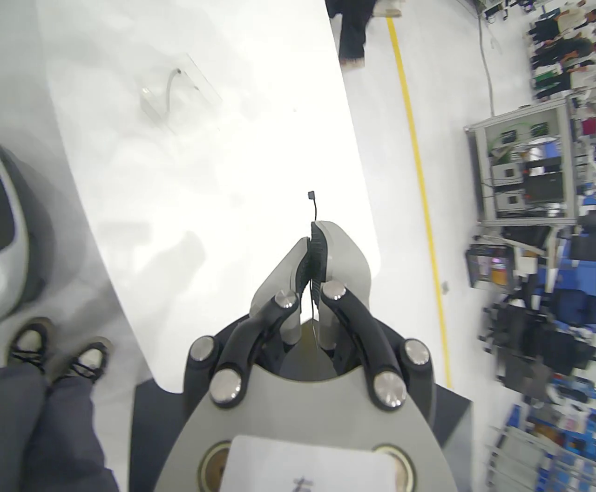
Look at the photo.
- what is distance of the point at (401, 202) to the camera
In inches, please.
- Its depth is about 75.5 in.
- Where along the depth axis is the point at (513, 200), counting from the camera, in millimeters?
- Looks like 2482 mm.
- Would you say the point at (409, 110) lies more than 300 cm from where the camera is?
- no
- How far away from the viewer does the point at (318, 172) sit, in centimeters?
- Approximately 56.0 cm.
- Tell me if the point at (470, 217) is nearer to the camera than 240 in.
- yes
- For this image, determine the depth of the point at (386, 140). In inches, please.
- The point at (386, 140) sits about 71.5 in away.
